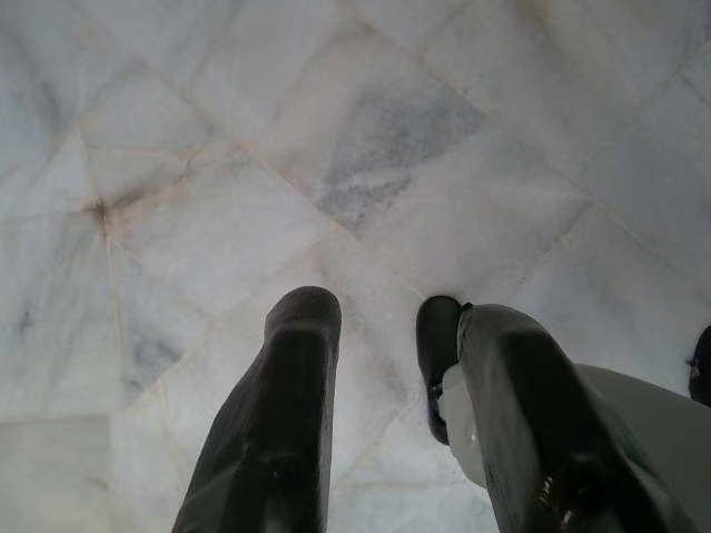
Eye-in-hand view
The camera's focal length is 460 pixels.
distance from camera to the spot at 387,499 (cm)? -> approx. 64.8cm
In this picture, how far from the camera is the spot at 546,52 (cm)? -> approx. 63.4cm
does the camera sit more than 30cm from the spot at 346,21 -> yes
